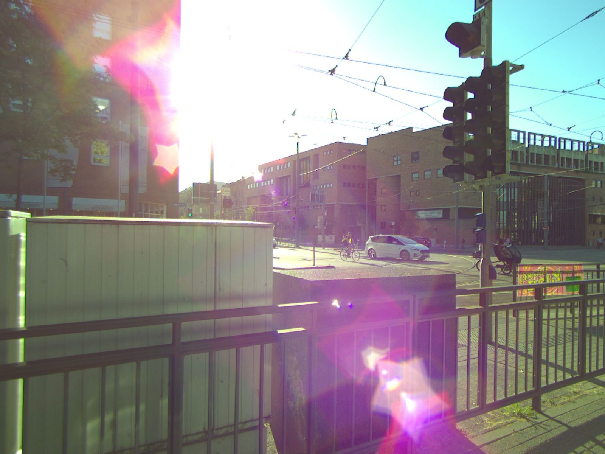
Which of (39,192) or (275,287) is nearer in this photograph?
(275,287)

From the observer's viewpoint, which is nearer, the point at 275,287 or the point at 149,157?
the point at 275,287

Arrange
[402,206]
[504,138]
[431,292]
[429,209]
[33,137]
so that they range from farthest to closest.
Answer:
[402,206] > [429,209] > [33,137] > [431,292] > [504,138]

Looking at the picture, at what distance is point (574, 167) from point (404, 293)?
269 feet

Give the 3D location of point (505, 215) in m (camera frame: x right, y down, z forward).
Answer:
(38.39, -1.99, 70.46)

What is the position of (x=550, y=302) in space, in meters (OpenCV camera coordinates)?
(4.96, 1.44, 7.44)

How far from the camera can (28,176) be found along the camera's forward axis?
23.3 m

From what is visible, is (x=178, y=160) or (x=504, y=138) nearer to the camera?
(x=504, y=138)

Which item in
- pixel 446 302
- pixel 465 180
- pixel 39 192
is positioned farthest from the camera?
pixel 39 192

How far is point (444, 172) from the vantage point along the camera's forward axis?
5.41 m

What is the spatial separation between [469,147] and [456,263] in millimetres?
15782

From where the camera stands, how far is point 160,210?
95.7 ft

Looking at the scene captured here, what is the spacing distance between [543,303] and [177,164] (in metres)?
25.4

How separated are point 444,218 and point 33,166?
2273 inches

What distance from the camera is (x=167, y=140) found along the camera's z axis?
2737 cm

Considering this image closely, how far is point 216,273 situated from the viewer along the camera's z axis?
1367 centimetres

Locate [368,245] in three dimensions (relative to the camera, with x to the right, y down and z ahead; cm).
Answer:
(467, 126, 2631)

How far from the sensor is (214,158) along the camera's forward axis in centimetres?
3330

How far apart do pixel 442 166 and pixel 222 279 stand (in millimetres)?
8711

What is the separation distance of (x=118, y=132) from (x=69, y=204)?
14050 mm

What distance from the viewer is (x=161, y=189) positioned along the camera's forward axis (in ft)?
88.9

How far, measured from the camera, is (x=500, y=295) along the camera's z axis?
960 cm

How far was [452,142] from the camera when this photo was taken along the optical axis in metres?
5.45
